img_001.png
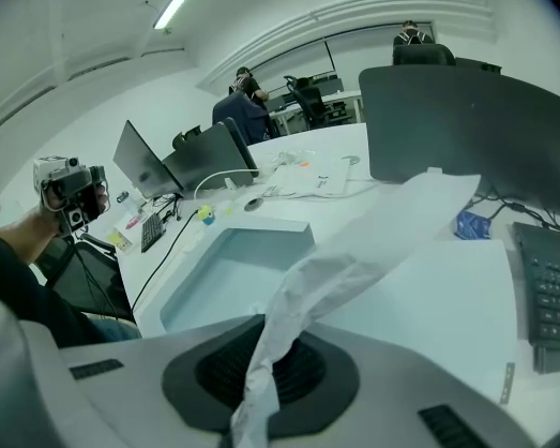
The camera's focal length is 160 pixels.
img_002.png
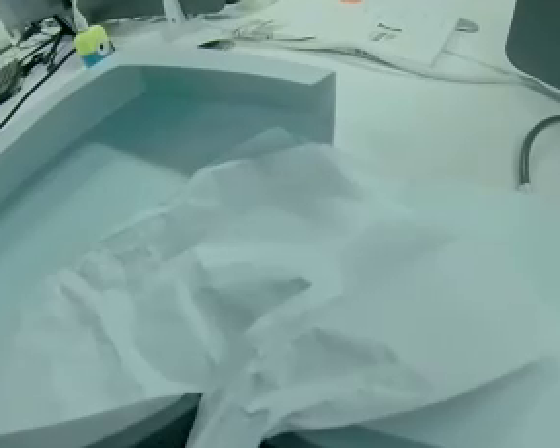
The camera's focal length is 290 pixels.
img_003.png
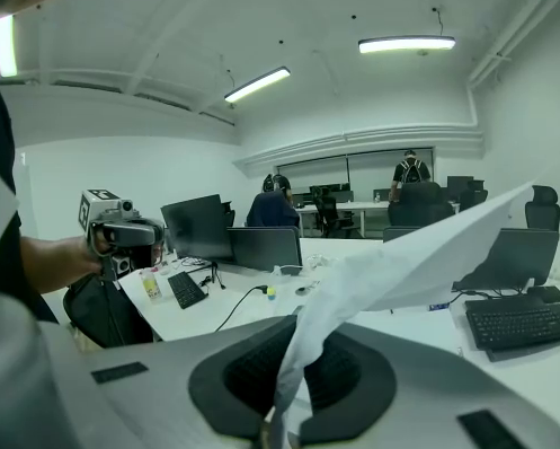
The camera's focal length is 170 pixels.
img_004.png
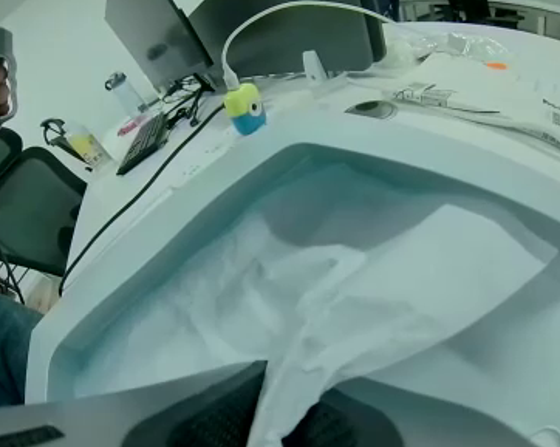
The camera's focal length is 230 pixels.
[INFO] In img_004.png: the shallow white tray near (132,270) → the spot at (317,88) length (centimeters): 41
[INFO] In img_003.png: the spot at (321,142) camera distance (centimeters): 309
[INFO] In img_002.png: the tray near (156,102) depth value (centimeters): 26
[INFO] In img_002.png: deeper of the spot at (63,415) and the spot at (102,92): spot at (102,92)
